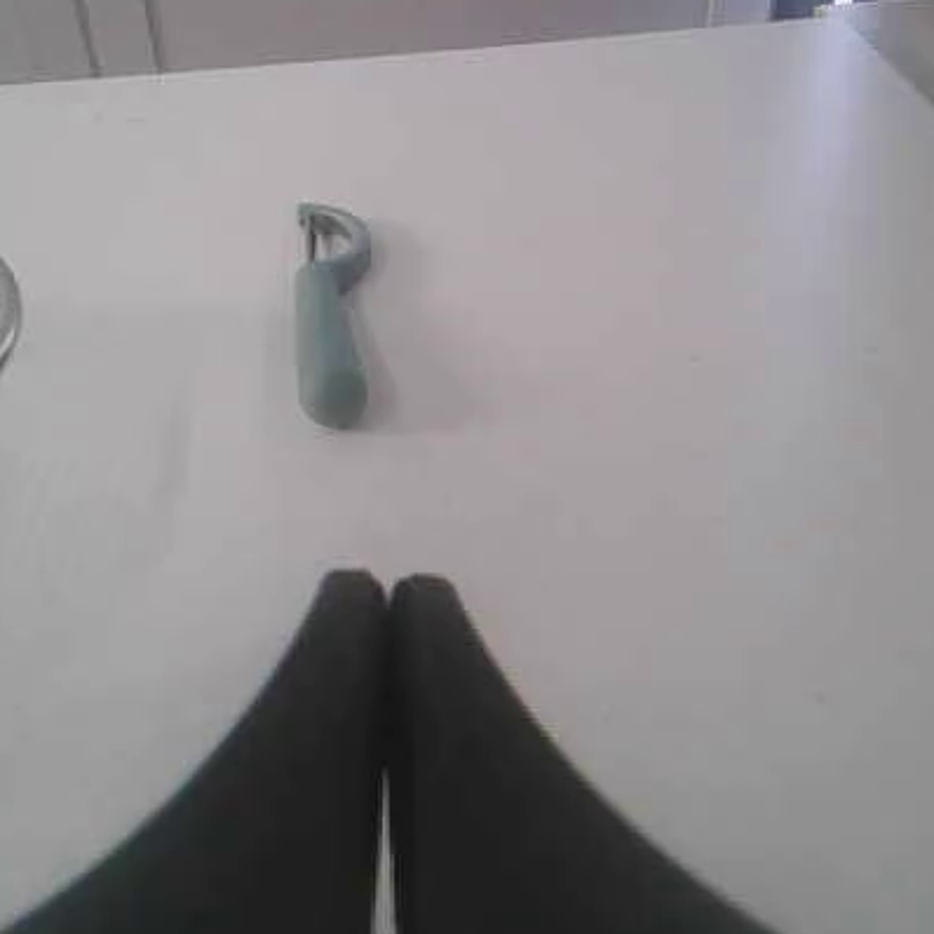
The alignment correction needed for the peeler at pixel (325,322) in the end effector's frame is 0.019 meters to the left and 0.066 meters down.
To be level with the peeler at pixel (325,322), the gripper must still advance 0.304 meters.
